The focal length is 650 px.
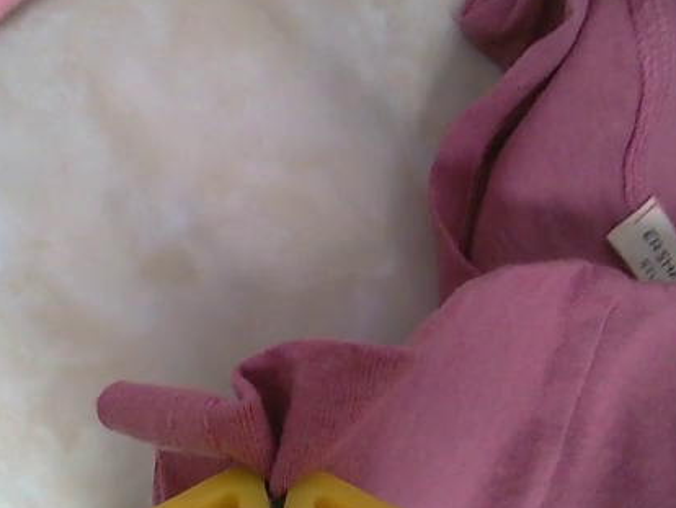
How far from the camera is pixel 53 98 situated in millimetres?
144

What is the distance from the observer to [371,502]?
81mm

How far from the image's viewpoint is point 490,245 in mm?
180

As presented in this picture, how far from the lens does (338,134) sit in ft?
0.556

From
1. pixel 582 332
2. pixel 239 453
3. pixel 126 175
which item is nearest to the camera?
pixel 239 453

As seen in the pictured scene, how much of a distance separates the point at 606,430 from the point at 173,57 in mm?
149

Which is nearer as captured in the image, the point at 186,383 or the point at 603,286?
the point at 186,383

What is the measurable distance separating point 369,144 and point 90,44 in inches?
2.91

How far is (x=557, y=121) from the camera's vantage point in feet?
0.581

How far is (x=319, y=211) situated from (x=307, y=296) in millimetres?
22

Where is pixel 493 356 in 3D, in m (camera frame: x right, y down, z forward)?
(0.037, 0.025, 0.157)

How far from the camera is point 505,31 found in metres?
0.180

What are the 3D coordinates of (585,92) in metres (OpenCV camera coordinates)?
(0.065, -0.043, 0.179)

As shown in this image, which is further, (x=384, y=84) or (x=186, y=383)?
(x=384, y=84)

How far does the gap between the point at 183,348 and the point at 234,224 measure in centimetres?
3.3

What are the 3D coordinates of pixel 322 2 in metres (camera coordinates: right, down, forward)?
(-0.004, -0.066, 0.170)

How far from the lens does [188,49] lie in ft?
0.513

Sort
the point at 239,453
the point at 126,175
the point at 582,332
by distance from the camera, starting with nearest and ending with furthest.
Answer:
the point at 239,453 < the point at 126,175 < the point at 582,332

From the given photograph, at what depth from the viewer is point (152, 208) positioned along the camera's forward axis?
5.95 inches

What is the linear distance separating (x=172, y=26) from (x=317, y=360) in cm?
10.0

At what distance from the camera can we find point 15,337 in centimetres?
13.8

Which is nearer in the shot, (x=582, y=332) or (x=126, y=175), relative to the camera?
(x=126, y=175)
